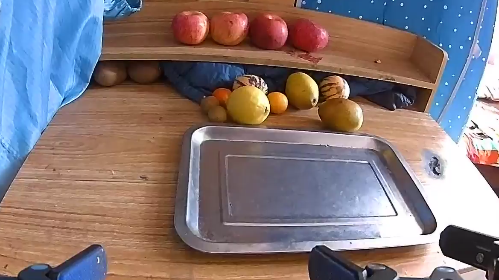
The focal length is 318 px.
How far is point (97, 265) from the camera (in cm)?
12.2
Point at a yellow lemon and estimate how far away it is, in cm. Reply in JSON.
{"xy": [247, 105], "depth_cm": 41.0}
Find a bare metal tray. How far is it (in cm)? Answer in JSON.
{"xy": [192, 175], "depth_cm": 34.6}
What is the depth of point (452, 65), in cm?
52.3
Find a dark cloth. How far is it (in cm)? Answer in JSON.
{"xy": [205, 76], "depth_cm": 48.3}
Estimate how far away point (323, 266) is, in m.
0.120
